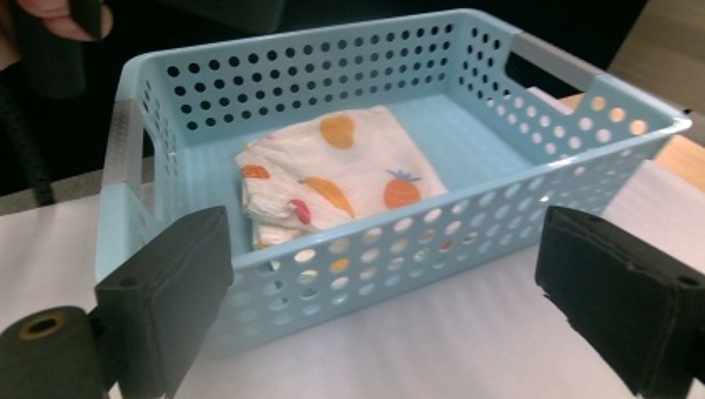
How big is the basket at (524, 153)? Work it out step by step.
True span ≈ 27.5 cm
Edge pixels: (100, 216), (675, 134)
Span in pixels = √((675 − 100)² + (216 − 134)²) = 581 px
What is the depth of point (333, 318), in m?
0.20
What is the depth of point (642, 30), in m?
1.12
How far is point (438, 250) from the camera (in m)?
0.19
